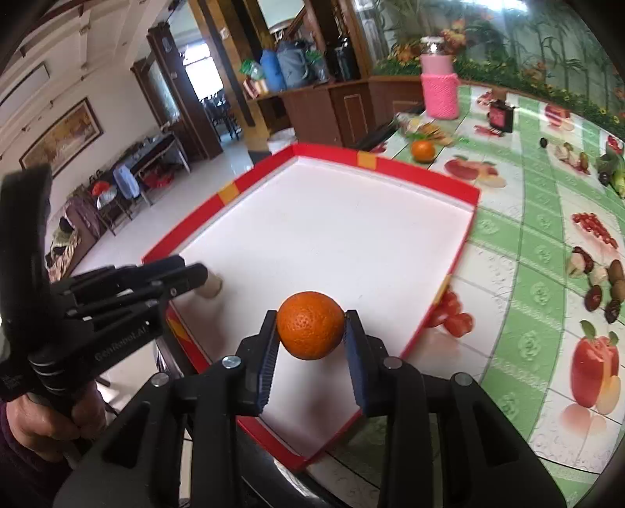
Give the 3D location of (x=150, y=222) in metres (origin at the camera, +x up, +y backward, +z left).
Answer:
(0.418, -2.355, 1.875)

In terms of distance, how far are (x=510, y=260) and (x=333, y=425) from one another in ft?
0.619

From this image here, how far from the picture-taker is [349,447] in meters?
0.108

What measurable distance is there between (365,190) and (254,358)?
21.9cm

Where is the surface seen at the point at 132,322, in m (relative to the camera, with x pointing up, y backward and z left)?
(-0.031, -0.089, 0.085)

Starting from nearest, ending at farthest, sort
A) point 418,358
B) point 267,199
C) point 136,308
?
1. point 136,308
2. point 418,358
3. point 267,199

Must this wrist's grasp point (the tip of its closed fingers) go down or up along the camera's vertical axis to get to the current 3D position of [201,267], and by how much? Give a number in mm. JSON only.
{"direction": "up", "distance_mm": 29}

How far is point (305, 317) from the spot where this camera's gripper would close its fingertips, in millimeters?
27

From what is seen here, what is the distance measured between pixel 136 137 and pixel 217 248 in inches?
194.39

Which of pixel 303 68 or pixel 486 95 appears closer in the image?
pixel 486 95

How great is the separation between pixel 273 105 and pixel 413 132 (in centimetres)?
190.6

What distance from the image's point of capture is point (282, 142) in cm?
173.6

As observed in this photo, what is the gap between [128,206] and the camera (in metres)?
2.868

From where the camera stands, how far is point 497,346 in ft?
0.382

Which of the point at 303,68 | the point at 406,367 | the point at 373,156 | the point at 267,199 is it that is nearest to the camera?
the point at 406,367

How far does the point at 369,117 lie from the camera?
4.232 ft

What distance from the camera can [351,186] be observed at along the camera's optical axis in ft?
0.860

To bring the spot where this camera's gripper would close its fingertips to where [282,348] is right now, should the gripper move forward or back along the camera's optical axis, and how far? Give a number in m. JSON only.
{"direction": "forward", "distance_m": 0.029}

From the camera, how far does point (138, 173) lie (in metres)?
2.502

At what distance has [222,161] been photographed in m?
2.905

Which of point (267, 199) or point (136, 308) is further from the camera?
point (267, 199)

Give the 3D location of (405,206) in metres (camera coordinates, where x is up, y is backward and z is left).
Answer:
(0.051, -0.223, -0.095)

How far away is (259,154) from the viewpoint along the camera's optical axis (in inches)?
86.23

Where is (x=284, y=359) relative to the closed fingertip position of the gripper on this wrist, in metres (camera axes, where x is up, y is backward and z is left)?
(-0.033, -0.024, 0.018)

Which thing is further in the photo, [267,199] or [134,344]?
[267,199]

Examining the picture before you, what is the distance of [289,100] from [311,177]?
1465 millimetres

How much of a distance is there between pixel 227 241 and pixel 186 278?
0.100 metres
